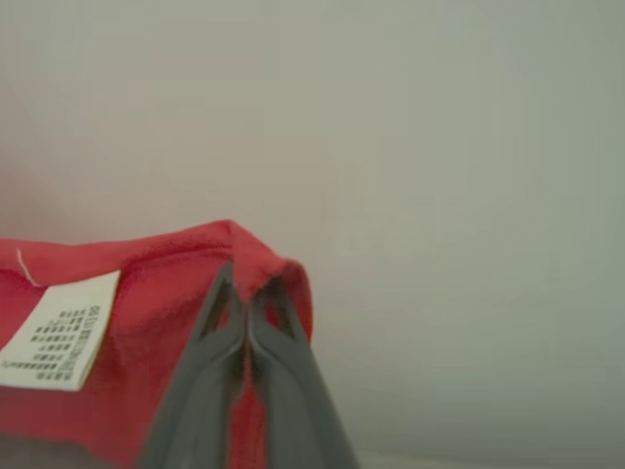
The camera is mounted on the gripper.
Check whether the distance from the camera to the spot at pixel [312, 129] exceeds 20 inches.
no

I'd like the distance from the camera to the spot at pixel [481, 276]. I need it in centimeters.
roughly 27.3 centimeters

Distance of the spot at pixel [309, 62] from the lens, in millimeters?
roughly 234 millimeters

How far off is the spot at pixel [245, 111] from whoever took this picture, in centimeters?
roughly 24.4 centimeters

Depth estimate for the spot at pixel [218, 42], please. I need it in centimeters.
roughly 23.2 centimeters

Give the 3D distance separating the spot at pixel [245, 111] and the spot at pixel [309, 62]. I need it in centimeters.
roughly 4.2 centimeters

